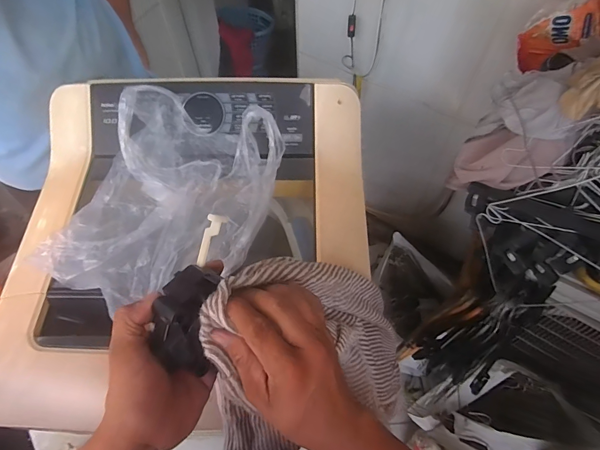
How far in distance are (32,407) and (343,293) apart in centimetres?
49.1

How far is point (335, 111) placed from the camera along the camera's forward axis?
605 millimetres

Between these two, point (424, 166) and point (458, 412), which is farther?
point (424, 166)

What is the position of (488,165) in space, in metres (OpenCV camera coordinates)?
(0.318, -0.100, 0.595)

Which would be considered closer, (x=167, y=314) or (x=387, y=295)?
(x=167, y=314)

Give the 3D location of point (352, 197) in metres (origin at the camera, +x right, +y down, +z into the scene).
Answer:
(0.088, -0.046, 0.590)

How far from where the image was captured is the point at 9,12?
0.58 metres

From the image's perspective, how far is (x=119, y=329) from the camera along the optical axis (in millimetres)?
270

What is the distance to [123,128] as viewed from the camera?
0.55 meters

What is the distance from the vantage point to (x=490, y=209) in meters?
0.60

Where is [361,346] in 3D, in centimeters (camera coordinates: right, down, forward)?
(7.4, 14.7, 43.0)

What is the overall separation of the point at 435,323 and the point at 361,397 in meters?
0.46

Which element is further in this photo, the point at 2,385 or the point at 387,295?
the point at 387,295

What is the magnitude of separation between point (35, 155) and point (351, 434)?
0.79 metres

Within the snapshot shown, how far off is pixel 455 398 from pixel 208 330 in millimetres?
1008

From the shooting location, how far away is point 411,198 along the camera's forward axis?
1367 millimetres

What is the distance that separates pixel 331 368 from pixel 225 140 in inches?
17.80

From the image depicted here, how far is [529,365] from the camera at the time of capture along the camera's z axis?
1006mm

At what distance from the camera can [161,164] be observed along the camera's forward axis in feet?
1.94

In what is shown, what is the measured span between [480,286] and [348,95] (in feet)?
1.57

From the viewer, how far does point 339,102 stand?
1.980 ft

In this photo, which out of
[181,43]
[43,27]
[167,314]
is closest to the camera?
[167,314]

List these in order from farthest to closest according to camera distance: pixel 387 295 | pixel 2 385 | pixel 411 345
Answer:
pixel 387 295 > pixel 411 345 > pixel 2 385
